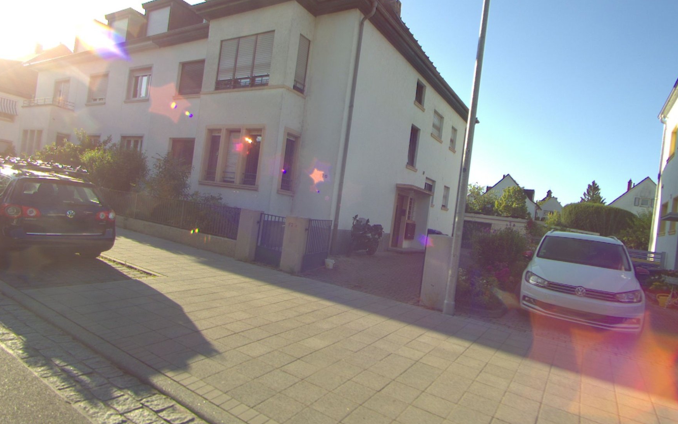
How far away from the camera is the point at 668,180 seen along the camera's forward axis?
14525mm

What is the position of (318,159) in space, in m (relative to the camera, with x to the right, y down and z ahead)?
(-0.61, -1.55, 11.81)

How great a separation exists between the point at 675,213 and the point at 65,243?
17450 mm

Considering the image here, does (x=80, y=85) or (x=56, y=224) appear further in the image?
(x=80, y=85)

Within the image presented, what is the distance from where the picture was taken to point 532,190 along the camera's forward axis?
63172 millimetres

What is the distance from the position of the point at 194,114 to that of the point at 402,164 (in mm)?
8427

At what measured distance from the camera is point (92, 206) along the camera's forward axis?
665 centimetres

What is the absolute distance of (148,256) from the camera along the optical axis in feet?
27.0

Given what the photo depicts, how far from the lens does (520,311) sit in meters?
6.75

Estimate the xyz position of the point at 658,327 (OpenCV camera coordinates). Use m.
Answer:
(6.44, 2.24, 7.45)

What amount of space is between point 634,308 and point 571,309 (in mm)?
865

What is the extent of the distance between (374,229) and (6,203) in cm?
922

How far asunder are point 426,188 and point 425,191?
2677 millimetres

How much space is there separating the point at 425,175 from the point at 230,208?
9759 mm

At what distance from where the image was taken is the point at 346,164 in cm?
1184

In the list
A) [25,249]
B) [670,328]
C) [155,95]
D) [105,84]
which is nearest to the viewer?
[25,249]

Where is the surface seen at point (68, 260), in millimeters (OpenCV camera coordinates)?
(-4950, 851, 7201)

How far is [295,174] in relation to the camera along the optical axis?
1222 centimetres

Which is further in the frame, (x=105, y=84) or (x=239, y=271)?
(x=105, y=84)

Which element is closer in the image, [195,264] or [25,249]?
[25,249]

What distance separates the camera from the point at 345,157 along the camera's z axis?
11549 millimetres

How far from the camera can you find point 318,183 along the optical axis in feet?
38.6

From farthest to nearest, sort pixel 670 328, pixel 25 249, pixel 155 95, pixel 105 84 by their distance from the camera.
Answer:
pixel 105 84 > pixel 155 95 > pixel 670 328 > pixel 25 249
